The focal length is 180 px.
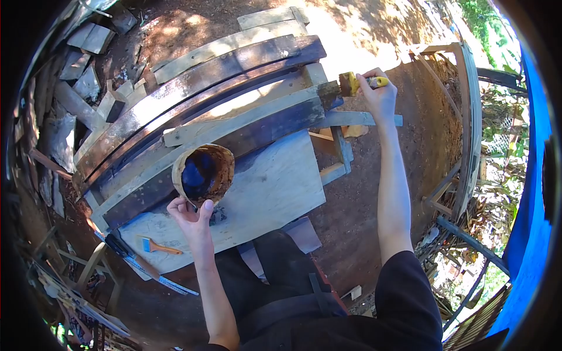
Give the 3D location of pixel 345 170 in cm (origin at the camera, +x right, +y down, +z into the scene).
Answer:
(23.8, -3.4, 64.2)

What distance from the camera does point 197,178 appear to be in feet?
1.292

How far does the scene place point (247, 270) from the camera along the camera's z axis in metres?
0.593

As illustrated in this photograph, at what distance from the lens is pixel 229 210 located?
0.536 meters

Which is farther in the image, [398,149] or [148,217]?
[148,217]

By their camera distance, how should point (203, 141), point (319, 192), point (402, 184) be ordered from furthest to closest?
point (319, 192)
point (203, 141)
point (402, 184)

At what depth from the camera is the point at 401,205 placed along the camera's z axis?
13.15 inches

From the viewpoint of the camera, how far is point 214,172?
1.433 ft

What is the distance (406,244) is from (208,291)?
452 mm

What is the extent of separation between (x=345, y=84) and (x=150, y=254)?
0.867m

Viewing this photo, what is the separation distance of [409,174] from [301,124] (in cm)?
215.0

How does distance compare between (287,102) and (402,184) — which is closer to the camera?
(402,184)

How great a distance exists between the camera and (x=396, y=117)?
58.1cm

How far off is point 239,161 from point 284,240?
321mm

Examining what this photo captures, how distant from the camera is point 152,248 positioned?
1.565ft

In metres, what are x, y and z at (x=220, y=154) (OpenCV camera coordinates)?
(-0.132, -0.053, 0.367)

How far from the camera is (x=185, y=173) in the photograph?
37.3cm

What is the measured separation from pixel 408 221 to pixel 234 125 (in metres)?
0.478

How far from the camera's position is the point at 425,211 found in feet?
7.491

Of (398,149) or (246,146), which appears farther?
(246,146)

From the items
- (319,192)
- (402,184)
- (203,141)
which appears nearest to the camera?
(402,184)

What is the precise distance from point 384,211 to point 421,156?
2238 mm

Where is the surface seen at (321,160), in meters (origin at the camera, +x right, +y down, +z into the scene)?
(0.306, -0.145, 1.349)
